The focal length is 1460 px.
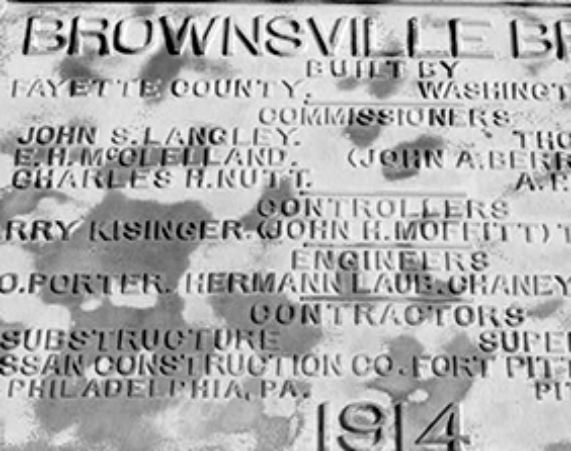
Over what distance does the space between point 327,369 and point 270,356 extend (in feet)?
0.35

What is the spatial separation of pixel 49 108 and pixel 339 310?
2.52 ft

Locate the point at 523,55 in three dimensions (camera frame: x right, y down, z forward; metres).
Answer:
(0.51, -0.36, 3.09)

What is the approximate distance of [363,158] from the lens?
2.96m

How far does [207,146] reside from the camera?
2.98 meters

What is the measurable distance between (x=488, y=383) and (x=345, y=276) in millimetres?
353

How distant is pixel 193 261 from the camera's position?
2.83 metres

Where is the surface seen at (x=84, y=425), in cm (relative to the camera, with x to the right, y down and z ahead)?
(-36, 36, 265)

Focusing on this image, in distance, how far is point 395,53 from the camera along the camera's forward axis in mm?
3110

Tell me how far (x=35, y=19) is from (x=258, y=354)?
958 mm

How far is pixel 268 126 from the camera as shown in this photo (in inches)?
119

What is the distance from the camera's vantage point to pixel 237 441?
262cm

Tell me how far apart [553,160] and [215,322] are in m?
0.76

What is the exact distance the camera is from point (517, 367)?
2684 mm

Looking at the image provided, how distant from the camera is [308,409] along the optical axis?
8.71ft

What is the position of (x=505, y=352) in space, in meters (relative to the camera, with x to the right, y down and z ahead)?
(0.41, 0.24, 2.70)

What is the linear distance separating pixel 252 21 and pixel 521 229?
2.50ft

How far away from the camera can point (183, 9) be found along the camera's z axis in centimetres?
319
